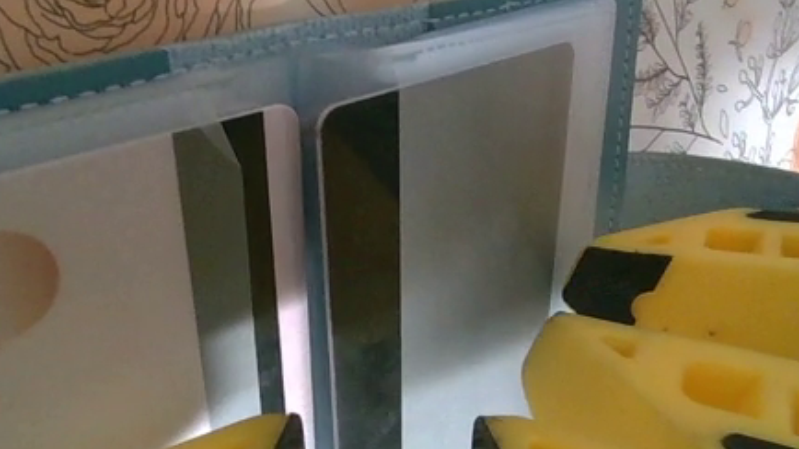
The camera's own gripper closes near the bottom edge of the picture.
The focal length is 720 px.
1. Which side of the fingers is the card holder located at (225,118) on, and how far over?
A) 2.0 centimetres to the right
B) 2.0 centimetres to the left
B
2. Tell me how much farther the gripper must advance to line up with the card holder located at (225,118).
1.2 centimetres
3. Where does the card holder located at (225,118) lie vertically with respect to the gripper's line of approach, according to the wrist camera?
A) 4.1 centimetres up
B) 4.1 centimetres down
A
